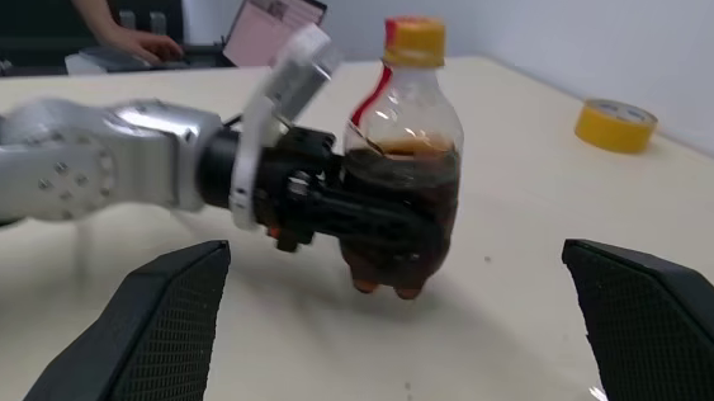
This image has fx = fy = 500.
Measure the width of the yellow cap seen at (x=416, y=39) from the image.
[A] 2.9 centimetres
[B] 1.5 centimetres
[C] 5.6 centimetres

A

Estimate how far from the lens the yellow cap seen at (x=416, y=39) is.
[A] 23.8 centimetres
[B] 15.0 centimetres

A

